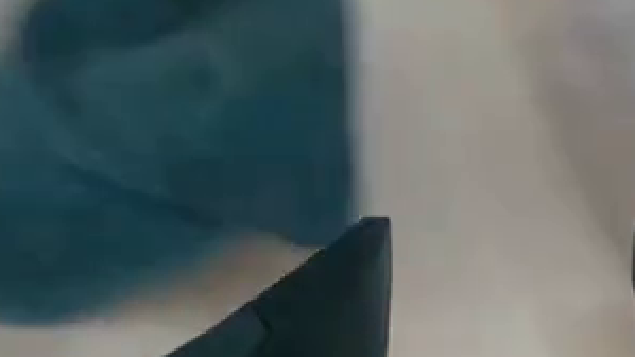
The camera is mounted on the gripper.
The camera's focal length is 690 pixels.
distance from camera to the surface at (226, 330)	7 cm.
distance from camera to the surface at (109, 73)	26 cm.
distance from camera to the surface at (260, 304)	8 cm.
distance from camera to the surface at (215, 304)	31 cm.
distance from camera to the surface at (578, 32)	38 cm.
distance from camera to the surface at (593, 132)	35 cm.
